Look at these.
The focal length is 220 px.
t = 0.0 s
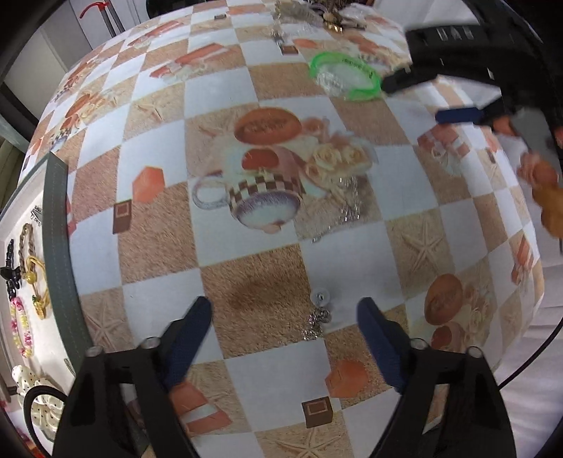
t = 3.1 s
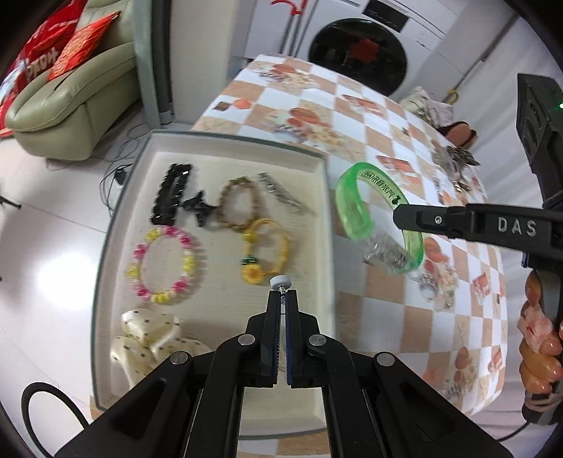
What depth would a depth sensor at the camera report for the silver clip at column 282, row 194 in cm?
24.1cm
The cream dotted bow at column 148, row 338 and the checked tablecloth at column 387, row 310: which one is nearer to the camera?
the cream dotted bow
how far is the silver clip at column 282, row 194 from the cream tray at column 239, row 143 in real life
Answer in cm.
7.7cm
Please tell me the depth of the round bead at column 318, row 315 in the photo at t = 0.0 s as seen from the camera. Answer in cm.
13.3cm
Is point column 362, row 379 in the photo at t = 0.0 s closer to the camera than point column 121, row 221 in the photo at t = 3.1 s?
yes
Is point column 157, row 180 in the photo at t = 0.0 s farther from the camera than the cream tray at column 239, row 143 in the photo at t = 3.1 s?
no
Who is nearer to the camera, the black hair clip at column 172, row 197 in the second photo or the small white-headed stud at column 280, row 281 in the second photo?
the small white-headed stud
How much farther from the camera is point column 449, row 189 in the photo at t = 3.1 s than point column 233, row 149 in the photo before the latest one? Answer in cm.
22.6cm
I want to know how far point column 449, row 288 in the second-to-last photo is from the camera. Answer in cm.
14.4cm
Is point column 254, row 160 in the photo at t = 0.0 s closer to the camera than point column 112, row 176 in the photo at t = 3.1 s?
yes
